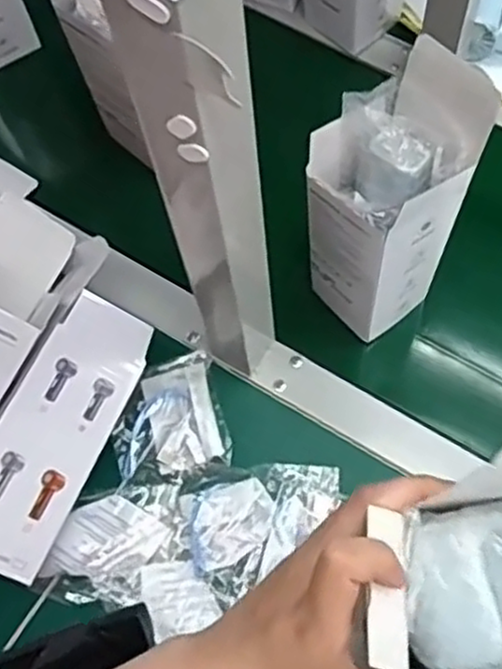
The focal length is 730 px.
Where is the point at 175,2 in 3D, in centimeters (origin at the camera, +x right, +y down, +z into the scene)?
(-2.5, -11.2, 24.4)

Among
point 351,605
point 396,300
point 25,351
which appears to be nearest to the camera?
point 351,605

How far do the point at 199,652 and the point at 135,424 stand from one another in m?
0.267

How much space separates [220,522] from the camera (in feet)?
1.783

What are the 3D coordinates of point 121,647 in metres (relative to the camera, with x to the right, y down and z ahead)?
(-0.060, 0.146, 0.356)

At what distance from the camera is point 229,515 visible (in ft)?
1.785

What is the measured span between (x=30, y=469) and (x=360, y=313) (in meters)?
0.264

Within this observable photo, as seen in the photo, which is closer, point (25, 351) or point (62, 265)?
point (25, 351)

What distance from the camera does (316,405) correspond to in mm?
600

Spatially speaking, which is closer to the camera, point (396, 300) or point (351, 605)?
point (351, 605)

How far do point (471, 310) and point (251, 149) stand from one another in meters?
0.555

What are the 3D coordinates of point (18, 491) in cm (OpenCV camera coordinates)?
(-15.2, 10.3, 50.5)

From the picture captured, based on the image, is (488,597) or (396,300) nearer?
(488,597)

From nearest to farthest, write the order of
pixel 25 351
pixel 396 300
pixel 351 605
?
pixel 351 605 < pixel 25 351 < pixel 396 300

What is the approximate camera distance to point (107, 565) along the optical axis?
1.782 feet

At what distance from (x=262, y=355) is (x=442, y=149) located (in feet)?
0.763

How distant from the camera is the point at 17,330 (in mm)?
515

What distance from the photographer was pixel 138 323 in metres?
0.560

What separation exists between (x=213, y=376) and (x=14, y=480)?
17.4 cm

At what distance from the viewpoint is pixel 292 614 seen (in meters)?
0.303

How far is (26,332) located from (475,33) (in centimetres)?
48.9

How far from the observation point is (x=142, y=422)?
1.924 ft

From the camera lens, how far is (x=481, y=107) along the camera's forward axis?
1.375 feet
